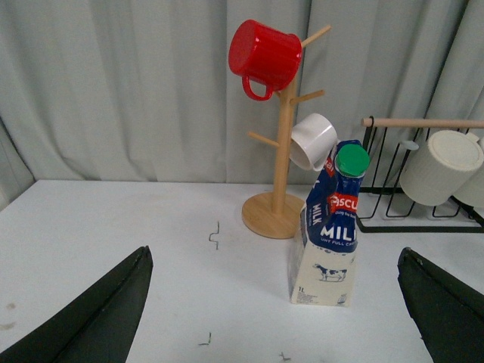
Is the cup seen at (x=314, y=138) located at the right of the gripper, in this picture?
Yes.
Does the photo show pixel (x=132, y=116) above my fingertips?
Yes.
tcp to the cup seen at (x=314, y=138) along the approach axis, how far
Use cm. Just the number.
36.2
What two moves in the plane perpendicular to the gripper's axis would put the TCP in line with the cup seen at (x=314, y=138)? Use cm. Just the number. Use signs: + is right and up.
(10.4, -9.9)
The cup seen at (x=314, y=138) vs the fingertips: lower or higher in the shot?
Higher.
